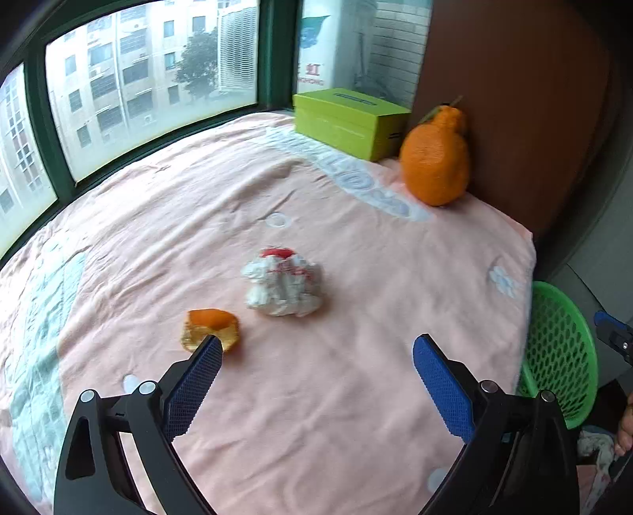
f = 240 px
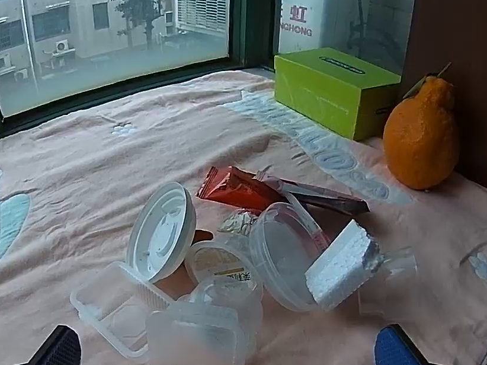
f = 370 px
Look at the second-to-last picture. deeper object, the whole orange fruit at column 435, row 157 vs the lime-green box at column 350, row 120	The lime-green box.
